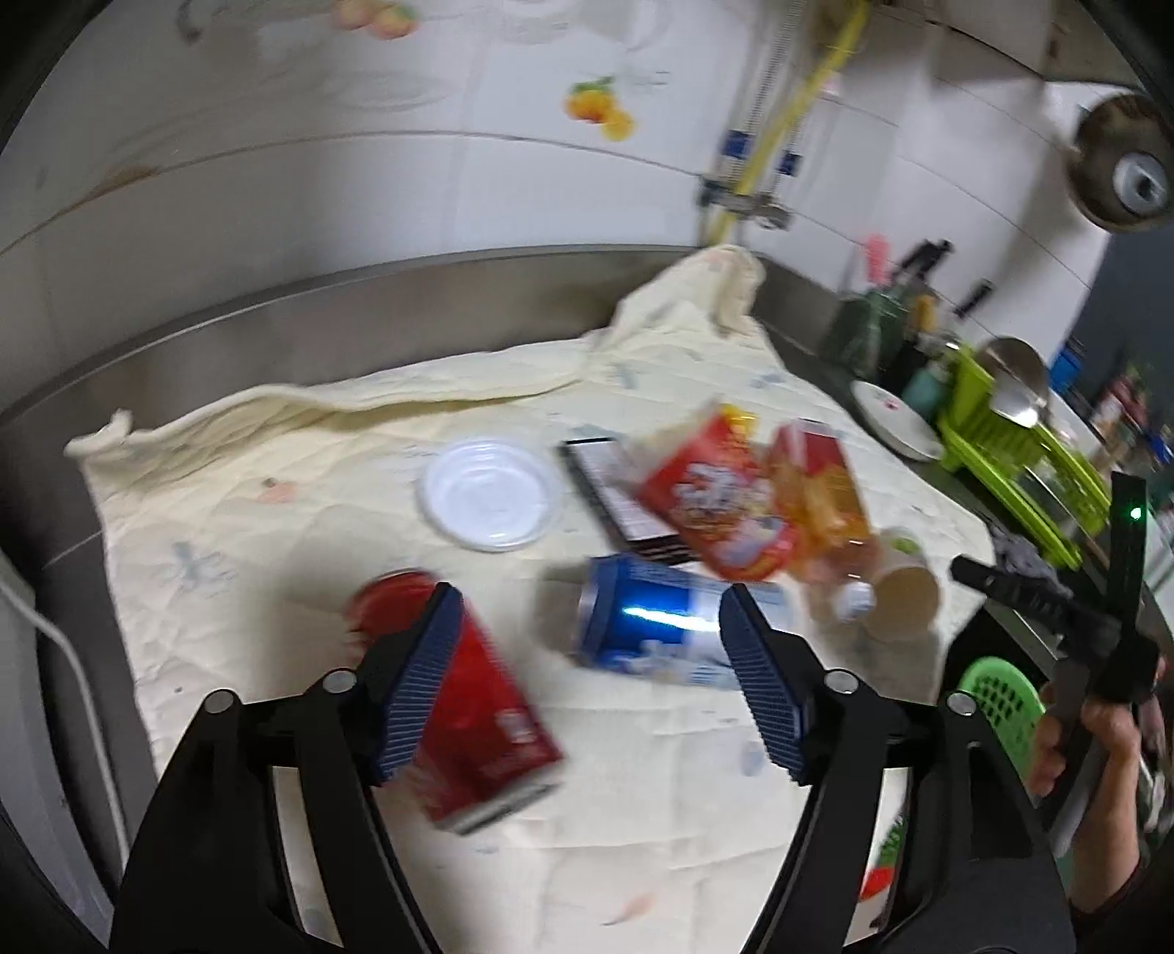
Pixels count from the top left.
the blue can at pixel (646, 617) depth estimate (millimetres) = 200
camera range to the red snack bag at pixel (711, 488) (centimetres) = 27
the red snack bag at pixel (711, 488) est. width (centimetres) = 7
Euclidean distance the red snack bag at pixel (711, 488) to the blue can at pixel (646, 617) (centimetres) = 10
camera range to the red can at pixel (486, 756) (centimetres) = 13
